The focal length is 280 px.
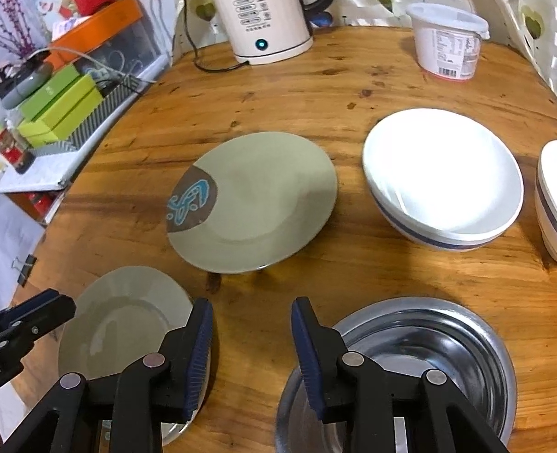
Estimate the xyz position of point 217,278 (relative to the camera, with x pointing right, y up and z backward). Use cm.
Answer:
(-4.7, -4.1, -21.4)

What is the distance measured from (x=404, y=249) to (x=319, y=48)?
1.271 ft

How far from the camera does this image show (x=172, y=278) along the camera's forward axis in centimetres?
22.4

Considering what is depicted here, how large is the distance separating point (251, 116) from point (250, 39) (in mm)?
174

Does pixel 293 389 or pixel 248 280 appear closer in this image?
pixel 293 389

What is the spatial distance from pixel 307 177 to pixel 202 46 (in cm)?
57.9

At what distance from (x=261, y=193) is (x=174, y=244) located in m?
0.08

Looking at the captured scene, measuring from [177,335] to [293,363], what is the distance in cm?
10.4

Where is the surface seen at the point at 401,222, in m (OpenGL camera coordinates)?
(0.068, 0.003, -0.145)

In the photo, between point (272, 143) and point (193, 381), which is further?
point (272, 143)

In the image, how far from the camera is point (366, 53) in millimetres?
369

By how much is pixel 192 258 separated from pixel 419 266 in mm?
167

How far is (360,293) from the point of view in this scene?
0.599 feet

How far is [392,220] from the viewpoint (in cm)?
15.4

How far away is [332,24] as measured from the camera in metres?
0.46

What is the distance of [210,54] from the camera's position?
52.1 centimetres

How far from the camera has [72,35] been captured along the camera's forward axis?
401 mm

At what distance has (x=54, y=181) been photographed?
405 millimetres

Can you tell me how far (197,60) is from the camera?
0.52 metres

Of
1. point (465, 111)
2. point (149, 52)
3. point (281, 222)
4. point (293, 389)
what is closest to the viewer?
point (293, 389)

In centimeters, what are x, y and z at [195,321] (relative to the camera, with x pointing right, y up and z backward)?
(-3.0, -3.5, -9.6)

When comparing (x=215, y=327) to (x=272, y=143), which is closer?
(x=215, y=327)

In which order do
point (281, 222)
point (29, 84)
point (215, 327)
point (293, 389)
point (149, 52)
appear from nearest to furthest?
1. point (293, 389)
2. point (215, 327)
3. point (281, 222)
4. point (29, 84)
5. point (149, 52)
